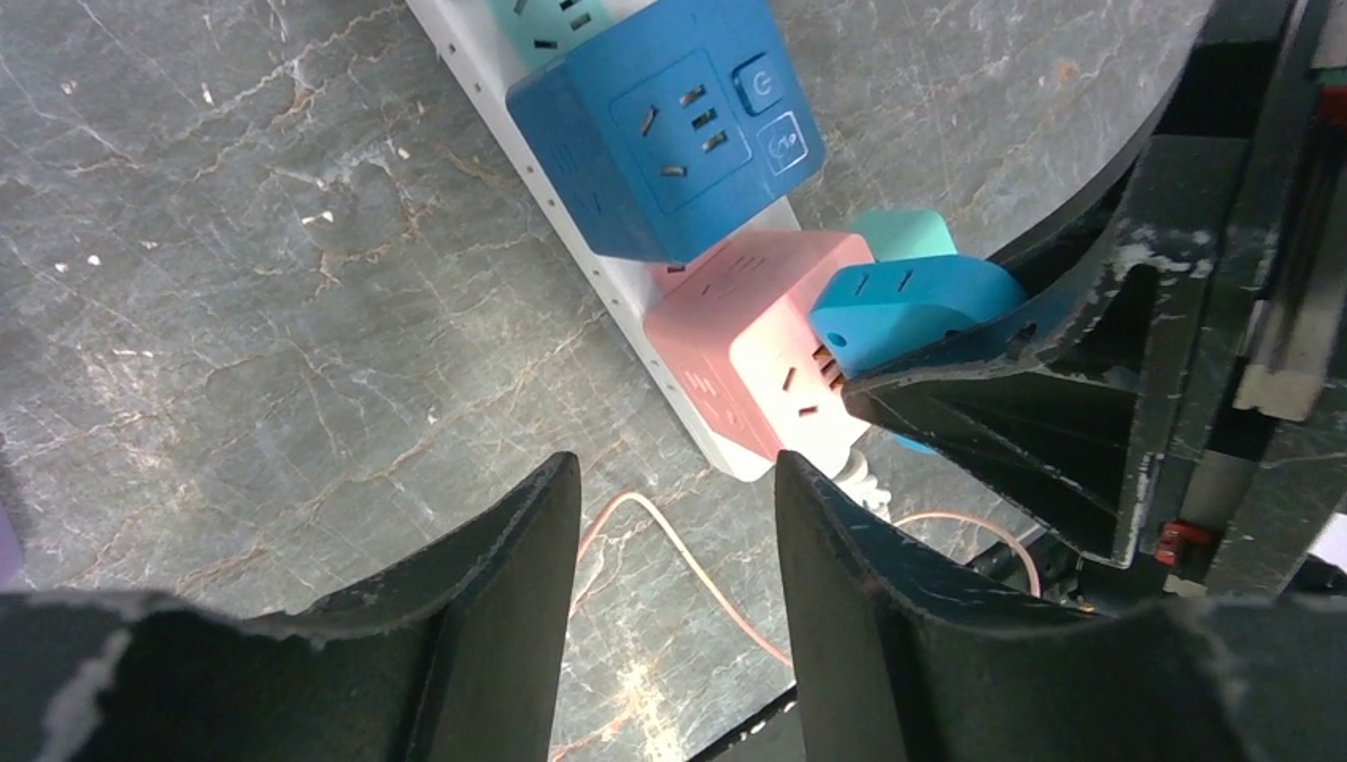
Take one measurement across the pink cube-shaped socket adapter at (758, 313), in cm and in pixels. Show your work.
Physical size ≈ 7.4 cm
Endpoints: (753, 450), (761, 232)
Apparent size = √((761 − 753)² + (450 − 232)²) = 218 px
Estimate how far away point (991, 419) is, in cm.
16.1
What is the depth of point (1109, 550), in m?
0.152
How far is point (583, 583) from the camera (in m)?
0.288
